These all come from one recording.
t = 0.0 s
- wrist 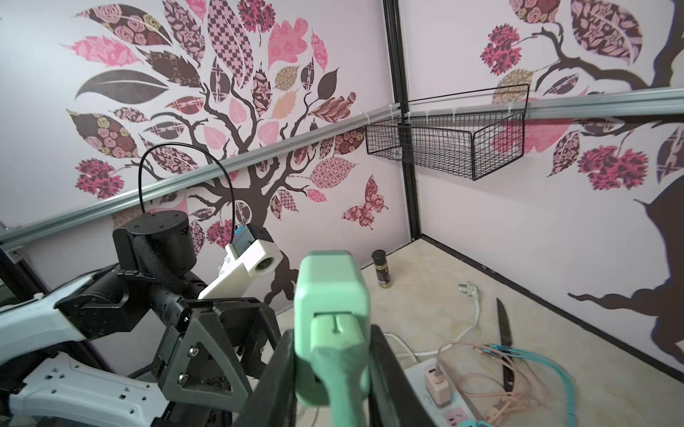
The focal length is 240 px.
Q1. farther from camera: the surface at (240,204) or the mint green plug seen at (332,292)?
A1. The surface at (240,204).

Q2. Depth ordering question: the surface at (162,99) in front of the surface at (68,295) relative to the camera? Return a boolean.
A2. False

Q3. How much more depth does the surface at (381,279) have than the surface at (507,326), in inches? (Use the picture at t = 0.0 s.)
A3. 7.1 inches.

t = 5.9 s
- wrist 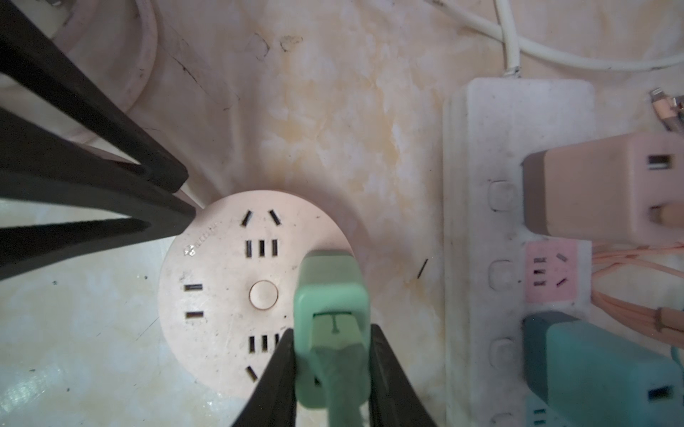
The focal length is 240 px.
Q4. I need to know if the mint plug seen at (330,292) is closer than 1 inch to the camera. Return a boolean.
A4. False

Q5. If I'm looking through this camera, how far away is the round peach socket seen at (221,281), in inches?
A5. 4.5 inches.

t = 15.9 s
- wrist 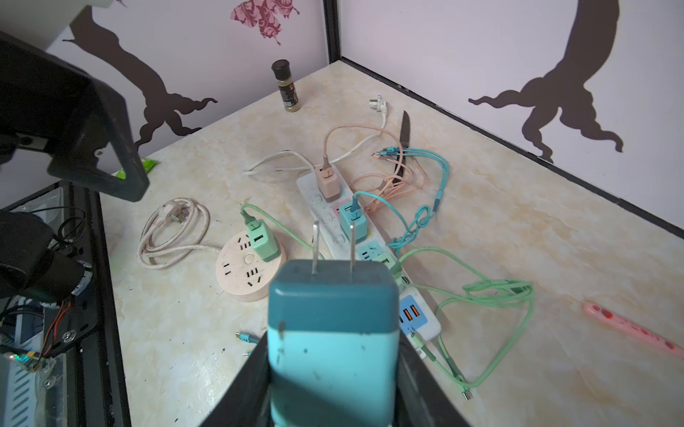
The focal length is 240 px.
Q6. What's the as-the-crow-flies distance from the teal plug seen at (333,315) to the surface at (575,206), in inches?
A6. 19.7 inches.

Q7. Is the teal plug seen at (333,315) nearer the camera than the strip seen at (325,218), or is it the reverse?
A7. The teal plug.

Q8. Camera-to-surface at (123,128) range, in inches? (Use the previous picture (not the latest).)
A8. 3.4 inches.

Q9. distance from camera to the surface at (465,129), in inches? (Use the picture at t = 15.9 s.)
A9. 20.1 inches.

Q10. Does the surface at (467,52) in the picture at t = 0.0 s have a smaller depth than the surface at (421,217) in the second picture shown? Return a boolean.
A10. False

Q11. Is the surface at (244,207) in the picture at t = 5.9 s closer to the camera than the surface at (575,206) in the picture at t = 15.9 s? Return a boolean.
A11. True

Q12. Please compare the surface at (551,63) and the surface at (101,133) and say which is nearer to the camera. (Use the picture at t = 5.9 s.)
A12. The surface at (101,133).

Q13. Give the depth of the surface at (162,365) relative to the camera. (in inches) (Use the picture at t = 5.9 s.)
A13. 5.6 inches.

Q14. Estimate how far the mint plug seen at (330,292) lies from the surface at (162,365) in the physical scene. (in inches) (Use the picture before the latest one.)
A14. 5.3 inches.

